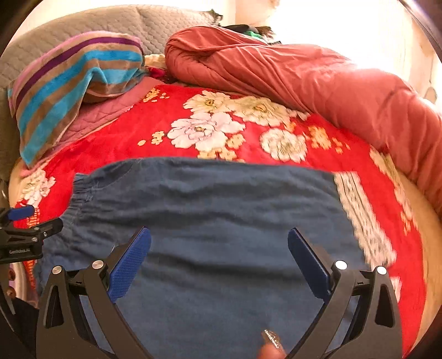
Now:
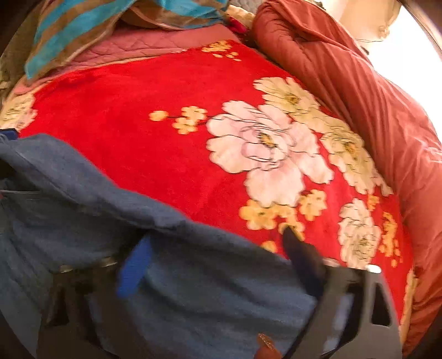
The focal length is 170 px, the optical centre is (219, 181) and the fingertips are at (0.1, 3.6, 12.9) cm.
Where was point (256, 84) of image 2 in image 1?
[184, 106]
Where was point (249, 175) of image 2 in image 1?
[195, 145]
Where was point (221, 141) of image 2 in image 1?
[177, 139]
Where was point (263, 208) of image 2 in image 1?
[208, 152]
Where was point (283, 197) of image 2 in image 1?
[216, 145]
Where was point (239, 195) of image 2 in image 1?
[194, 152]
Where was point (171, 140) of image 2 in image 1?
[154, 148]
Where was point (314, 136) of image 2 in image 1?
[228, 114]
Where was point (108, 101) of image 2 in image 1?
[108, 149]
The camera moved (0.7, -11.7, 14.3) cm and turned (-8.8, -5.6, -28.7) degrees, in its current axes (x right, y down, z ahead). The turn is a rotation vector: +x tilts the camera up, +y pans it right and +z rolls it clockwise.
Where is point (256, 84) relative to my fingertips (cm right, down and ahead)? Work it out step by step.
Same point in image 1: (184, 106)
Lens distortion: large, but it has little effect on this depth
With the camera's turn undone = (184, 106) rotated by (8.8, 5.6, 28.7) degrees = (248, 69)
Shift in y = 69 - 84 = -15 px
Pixels from centre = 69 - 181 = -112 px
Depth = (focal length * move down - pixels from centre * move ahead) / shift = (170 * (-11.7) - (-112) * 14.3) / (-15) = (-1989 - (-1601.6)) / (-15) = -387.4 / (-15) = 25.8 cm
Right of the camera ≈ 6.5 cm
Down from the camera ≈ -17.1 cm
From the fingertips = (right, down, depth) - fingertips = (6.5, -17.1, 25.8) - (0.1, 3.6, 12.9) = (6.4, -20.7, 12.9) cm
Between the fingers? no
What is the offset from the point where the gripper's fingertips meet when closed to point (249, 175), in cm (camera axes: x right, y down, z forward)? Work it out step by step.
Same point in image 1: (195, 145)
Lens distortion: small
With the camera's turn undone = (195, 145) rotated by (8.8, 5.6, 28.7) degrees = (238, 114)
Shift in y = 114 - 175 = -61 px
Pixels from centre = 114 - 181 = -67 px
Depth = (focal length * move down - pixels from centre * move ahead) / shift = (170 * (-11.7) - (-67) * 14.3) / (-61) = (-1989 - (-958.1)) / (-61) = -1030.9 / (-61) = 16.9 cm
Right of the camera = (x - centre x) * depth / focal length = (249 - 219) * 16.9 / 170 = 3.0 cm
Down from the camera = (y - centre y) * depth / focal length = (175 - 181) * 16.9 / 170 = -0.6 cm
From the fingertips = (right, down, depth) - fingertips = (3.0, -0.6, 16.9) - (0.1, 3.6, 12.9) = (2.9, -4.2, 4.0) cm
Between the fingers? no
